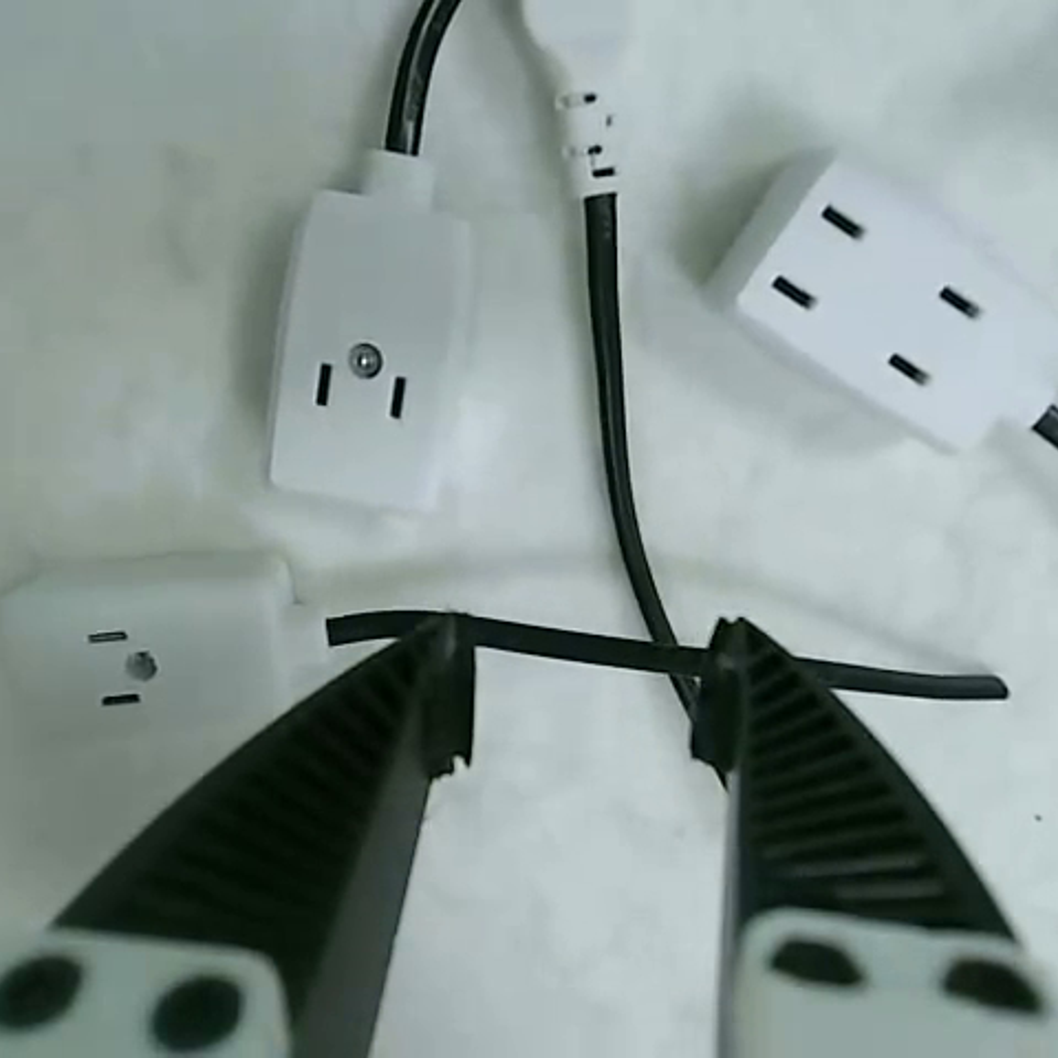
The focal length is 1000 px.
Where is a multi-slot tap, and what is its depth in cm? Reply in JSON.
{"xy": [889, 298], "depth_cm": 15.2}
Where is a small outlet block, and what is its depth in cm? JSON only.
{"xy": [144, 635], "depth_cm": 17.5}
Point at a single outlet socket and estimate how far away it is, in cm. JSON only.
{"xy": [364, 355], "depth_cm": 16.0}
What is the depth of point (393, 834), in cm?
10.7
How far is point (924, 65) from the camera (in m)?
0.161
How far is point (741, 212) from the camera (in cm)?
16.9
